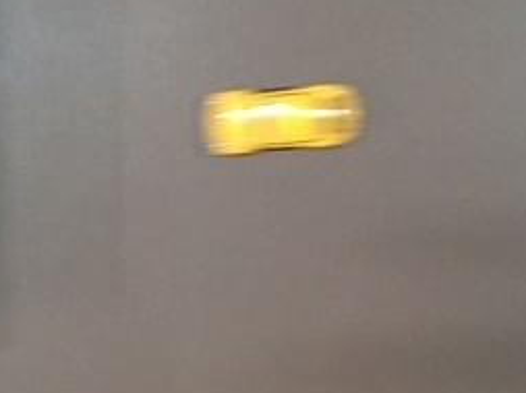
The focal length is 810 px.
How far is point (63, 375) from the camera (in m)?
0.683
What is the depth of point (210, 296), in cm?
66.1
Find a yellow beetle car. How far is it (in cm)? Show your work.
Position in the image: (317, 116)
Opposite edges: (204, 124), (363, 114)
Span in the image = sqrt((363 - 204)^2 + (124 - 114)^2) = 159 px
Physical span ≈ 12.4 cm
Depth = focal length * physical span / span in the image = 810 * 12.4 / 159 = 63.2 cm
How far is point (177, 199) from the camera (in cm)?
64.4
